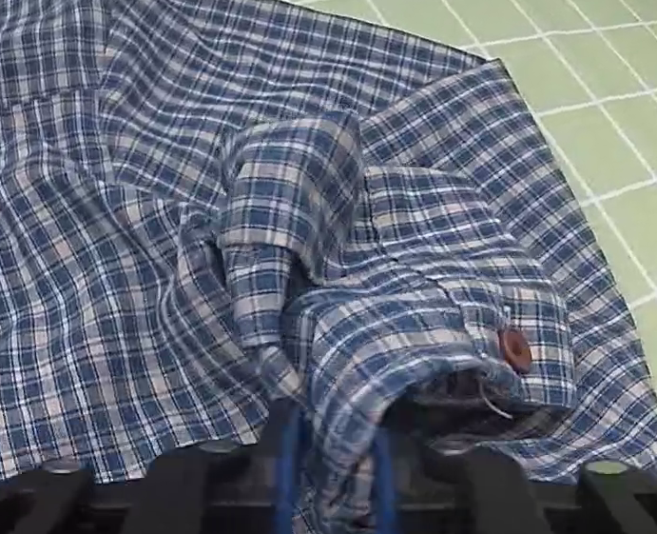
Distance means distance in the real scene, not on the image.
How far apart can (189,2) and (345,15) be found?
68 mm

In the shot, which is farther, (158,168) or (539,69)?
(539,69)

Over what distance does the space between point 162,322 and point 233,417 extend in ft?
0.108

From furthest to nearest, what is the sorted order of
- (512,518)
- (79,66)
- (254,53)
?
1. (254,53)
2. (79,66)
3. (512,518)

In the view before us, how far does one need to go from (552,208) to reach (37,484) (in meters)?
0.211

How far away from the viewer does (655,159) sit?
0.934 feet

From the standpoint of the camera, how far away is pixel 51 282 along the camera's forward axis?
0.658 feet

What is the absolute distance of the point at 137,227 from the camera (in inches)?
8.09

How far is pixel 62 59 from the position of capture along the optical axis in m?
0.243

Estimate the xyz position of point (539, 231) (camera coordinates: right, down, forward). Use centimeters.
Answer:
(7.6, -1.2, 24.7)

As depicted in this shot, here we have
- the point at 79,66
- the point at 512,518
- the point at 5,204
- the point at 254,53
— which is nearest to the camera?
the point at 512,518

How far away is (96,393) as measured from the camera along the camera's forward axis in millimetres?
180

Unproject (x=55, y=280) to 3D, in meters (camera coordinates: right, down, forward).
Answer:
(-0.081, 0.004, 0.200)

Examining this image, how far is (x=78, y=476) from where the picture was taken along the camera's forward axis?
9.0 centimetres

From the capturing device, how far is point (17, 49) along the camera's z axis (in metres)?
0.245

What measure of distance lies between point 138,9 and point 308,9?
74mm

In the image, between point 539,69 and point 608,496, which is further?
point 539,69

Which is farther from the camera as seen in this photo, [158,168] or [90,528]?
[158,168]

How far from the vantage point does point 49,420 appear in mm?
175

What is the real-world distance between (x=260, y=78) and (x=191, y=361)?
132 mm

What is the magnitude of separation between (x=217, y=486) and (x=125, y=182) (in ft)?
0.484

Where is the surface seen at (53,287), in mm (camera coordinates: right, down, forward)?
(-81, 7, 199)

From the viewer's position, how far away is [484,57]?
0.303 meters
